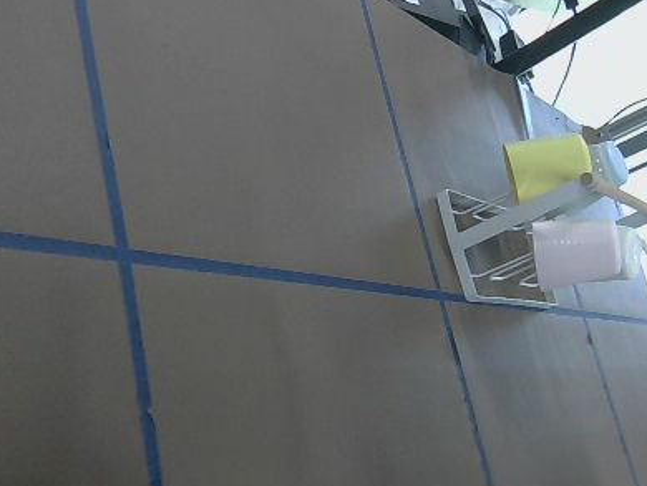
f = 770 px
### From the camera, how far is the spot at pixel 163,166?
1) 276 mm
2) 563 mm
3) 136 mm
2

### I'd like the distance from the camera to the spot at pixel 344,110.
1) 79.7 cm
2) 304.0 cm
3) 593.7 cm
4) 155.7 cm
1

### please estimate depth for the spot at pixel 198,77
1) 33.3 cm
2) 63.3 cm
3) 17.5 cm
2

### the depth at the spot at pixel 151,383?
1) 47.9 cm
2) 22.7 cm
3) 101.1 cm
1

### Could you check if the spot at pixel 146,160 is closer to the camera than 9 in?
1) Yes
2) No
2

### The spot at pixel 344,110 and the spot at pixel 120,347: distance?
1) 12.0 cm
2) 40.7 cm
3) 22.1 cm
2

